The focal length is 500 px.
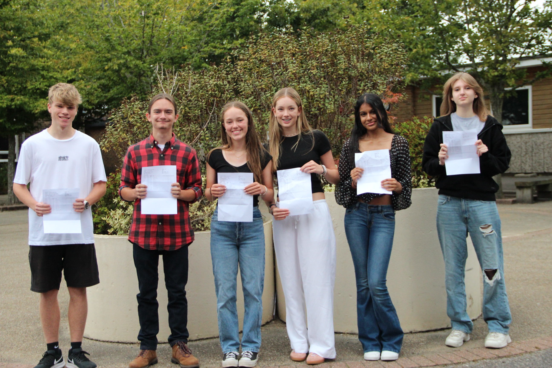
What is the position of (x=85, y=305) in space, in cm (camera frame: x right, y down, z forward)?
(-149, 95, 396)

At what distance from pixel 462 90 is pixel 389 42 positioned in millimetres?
2912

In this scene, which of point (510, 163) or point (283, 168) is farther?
point (510, 163)

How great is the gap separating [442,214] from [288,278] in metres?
1.37

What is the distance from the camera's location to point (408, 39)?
1538cm

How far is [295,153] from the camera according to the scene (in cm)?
395

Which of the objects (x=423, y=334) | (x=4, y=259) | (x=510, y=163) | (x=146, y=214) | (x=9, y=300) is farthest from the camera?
(x=510, y=163)

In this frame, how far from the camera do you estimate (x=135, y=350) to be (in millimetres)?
4344

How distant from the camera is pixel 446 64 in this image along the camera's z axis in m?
15.7

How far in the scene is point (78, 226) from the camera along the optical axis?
12.2ft

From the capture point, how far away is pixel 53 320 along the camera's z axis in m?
3.83

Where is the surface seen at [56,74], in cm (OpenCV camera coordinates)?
(-701, -351, 1611)

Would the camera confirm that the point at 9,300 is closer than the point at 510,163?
Yes

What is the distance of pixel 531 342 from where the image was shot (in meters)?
4.21

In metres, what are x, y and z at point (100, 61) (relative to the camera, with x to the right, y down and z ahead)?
(-5.37, -3.76, 15.44)

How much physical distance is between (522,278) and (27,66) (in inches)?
607

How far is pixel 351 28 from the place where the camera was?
6.82 m

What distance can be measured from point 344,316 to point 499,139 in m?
2.06

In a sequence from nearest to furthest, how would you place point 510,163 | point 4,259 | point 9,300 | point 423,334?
point 423,334 < point 9,300 < point 4,259 < point 510,163

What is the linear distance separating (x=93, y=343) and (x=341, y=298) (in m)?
2.30

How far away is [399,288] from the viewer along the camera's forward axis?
15.1 feet

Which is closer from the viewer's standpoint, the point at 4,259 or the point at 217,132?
the point at 217,132

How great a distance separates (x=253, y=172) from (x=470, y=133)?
1.73 meters
